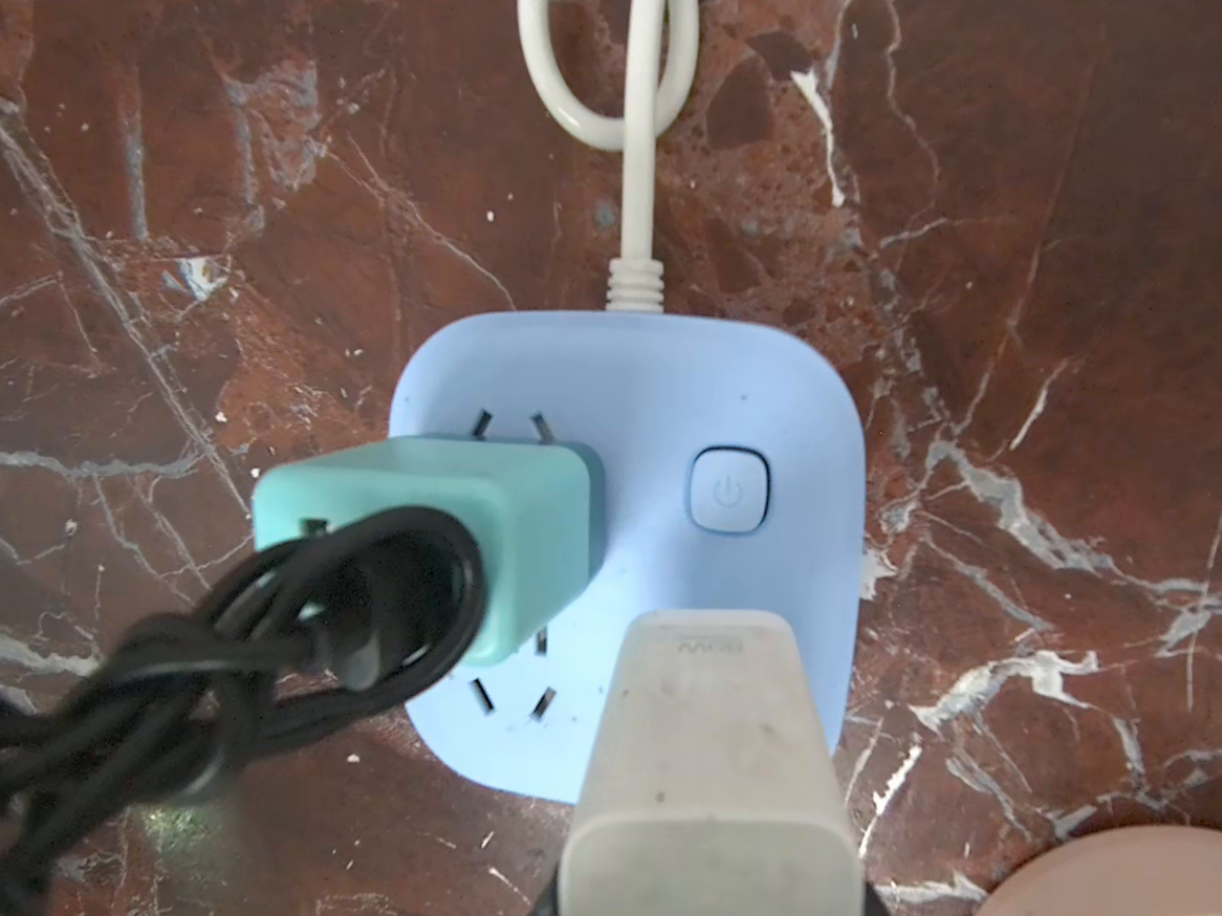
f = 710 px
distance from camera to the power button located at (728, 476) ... 13 cm
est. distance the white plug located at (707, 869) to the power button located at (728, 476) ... 7 cm
